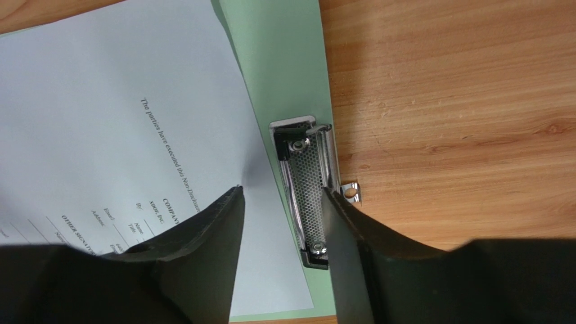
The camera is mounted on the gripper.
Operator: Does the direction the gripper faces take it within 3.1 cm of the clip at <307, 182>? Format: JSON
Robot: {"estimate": true}
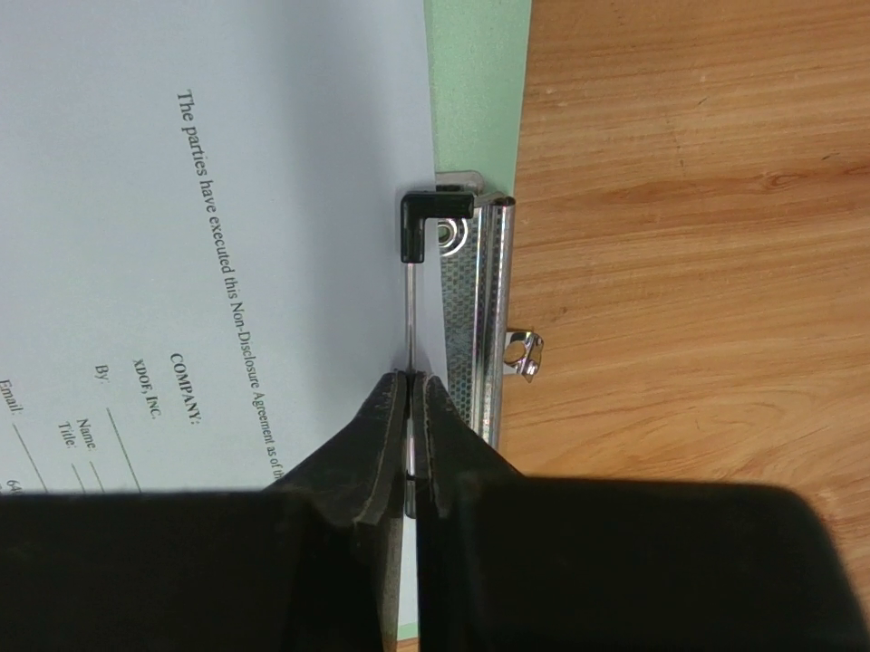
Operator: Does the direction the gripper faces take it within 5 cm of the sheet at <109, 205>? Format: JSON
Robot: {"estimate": false}
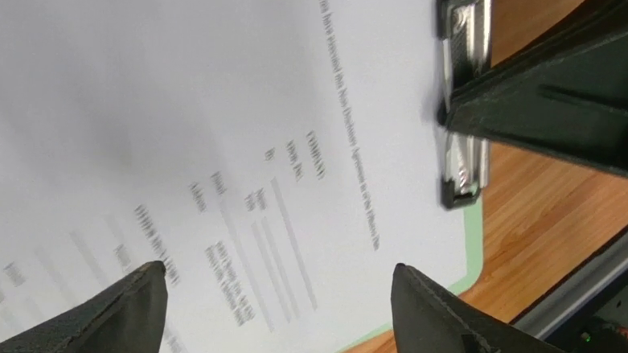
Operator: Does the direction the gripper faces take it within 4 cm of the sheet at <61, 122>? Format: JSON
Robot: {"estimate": false}
